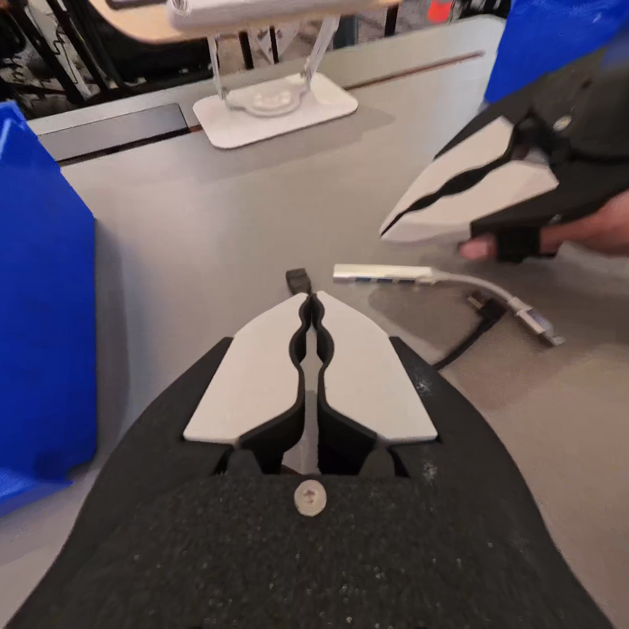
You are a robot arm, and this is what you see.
[request] So which is further, pixel [483, 25] or pixel [406, 92]?
[reply] Pixel [483, 25]
[request] Between pixel [139, 187] and pixel [552, 504], which is further from where the shot was taken?
[reply] Pixel [139, 187]
[request] Next, the distance between pixel [280, 158] and pixel [611, 592]. [millimeters]
[reply] Around 441mm
[request] Distance, pixel [139, 187] to pixel [552, 504] (millimeters)?
[reply] Around 469mm
[request] Report the depth value at pixel [280, 158]. [millimeters]
[reply] Around 340mm
[request] Check whether the distance from the camera to pixel [611, 592] exceeds 300mm. Reply YES or NO.
[reply] NO
[request] Please report the distance between the lens and pixel [562, 421]. [millimeters]
[reply] Around 169mm
